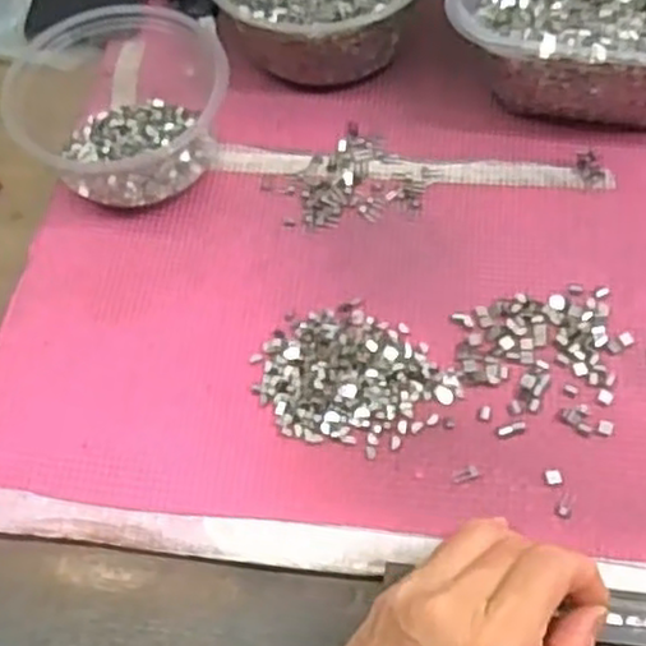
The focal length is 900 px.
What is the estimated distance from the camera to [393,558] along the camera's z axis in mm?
394

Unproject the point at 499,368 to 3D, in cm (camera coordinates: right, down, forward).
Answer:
(8.7, 2.2, 43.7)

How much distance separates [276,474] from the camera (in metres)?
0.42

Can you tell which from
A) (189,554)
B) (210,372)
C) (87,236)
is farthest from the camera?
(87,236)

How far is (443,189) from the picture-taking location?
498 millimetres

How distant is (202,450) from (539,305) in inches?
7.16

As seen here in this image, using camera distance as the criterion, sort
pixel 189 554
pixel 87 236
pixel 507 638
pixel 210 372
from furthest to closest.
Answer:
pixel 87 236
pixel 210 372
pixel 189 554
pixel 507 638

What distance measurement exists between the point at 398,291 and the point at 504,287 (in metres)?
0.06

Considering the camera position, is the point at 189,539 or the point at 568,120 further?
the point at 568,120

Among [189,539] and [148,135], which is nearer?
[189,539]

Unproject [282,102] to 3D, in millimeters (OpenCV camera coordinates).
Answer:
(-24, -132, 541)

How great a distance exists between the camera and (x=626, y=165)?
0.50 meters

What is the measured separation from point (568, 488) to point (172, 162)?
10.82 inches

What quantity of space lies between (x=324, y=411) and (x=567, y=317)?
0.13 m

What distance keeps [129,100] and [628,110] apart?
293 millimetres

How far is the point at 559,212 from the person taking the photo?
48.5cm

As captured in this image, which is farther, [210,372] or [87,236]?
[87,236]

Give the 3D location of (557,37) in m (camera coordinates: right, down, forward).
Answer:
(0.123, -0.150, 0.465)

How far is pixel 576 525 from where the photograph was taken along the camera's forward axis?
1.295 ft

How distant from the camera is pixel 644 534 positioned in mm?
391

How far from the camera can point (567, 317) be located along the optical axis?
44.5cm

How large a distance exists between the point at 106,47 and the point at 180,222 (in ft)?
0.51

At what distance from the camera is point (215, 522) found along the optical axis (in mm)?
413
